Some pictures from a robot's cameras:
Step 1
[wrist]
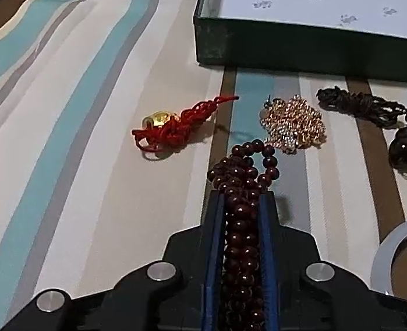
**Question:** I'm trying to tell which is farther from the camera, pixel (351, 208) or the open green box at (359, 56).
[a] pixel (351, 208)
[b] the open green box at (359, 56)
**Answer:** b

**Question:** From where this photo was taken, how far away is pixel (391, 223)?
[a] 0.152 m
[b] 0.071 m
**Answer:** a

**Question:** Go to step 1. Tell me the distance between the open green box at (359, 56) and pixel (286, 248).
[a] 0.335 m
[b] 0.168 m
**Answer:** b

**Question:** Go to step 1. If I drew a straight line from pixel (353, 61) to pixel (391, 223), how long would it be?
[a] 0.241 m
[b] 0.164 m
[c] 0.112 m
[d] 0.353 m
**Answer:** c

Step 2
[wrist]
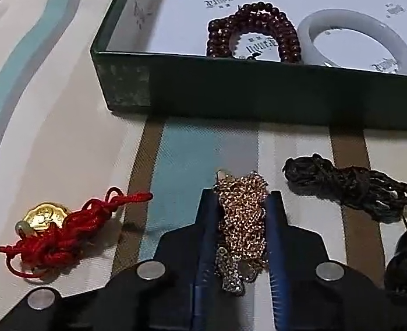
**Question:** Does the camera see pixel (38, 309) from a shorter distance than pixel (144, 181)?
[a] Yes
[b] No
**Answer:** a

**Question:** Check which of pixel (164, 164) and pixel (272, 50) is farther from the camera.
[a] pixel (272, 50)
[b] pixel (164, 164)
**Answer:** a

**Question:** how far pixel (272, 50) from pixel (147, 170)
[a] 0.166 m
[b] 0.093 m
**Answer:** b

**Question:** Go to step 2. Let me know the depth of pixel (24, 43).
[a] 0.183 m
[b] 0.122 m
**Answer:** a

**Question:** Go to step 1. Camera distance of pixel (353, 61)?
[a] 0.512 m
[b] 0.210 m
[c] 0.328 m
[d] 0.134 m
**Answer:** b

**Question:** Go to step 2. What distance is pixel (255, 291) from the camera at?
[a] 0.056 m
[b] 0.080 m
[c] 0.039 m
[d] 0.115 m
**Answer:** d

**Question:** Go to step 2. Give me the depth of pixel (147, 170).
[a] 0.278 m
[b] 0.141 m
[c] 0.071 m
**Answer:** b

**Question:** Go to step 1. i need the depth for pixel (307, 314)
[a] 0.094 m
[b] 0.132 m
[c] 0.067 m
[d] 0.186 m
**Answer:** c

